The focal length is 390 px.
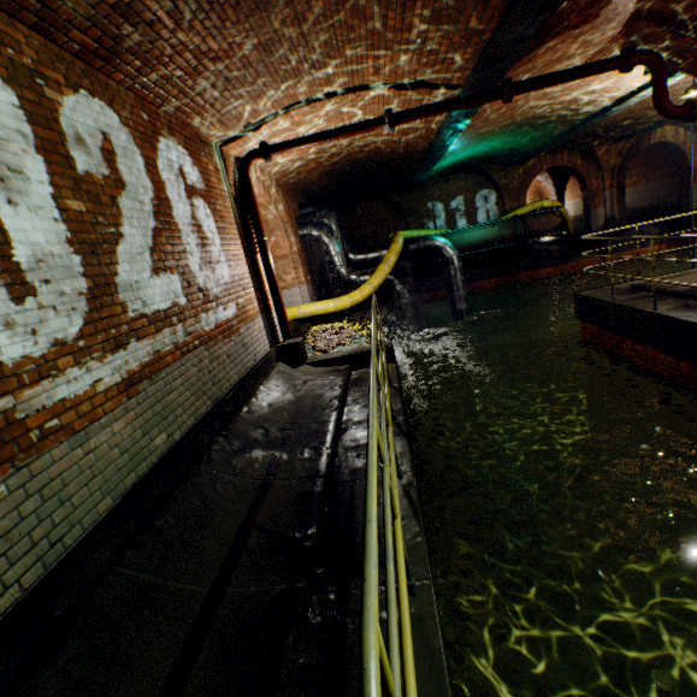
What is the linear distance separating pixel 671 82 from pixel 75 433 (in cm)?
1290

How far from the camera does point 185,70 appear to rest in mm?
4423

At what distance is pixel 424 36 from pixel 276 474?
566cm

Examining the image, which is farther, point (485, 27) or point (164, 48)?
point (485, 27)

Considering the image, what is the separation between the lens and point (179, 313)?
4.53m

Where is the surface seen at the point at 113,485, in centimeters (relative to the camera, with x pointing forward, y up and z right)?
(312, -108, -185)

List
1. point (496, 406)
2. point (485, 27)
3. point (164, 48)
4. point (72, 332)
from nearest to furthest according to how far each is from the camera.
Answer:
point (72, 332) → point (164, 48) → point (485, 27) → point (496, 406)

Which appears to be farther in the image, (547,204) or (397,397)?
(547,204)

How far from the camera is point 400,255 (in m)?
13.7

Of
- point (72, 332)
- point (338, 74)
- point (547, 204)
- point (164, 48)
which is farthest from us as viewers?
point (547, 204)

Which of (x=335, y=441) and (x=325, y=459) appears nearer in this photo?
(x=325, y=459)

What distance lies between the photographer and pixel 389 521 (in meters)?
1.86

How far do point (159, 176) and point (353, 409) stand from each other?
3.90m

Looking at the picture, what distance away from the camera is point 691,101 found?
20.5ft

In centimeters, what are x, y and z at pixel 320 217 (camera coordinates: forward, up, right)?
(1233, 425, -88)

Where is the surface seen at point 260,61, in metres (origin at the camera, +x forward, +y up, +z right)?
(4.84, 3.68, -1.12)

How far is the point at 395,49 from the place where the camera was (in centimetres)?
516

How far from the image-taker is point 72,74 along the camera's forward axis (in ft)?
11.4

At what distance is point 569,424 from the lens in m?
13.3

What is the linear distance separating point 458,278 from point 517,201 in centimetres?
939

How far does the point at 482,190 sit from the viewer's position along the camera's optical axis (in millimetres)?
19834

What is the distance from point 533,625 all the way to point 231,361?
714cm

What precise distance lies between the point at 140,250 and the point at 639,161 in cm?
2930
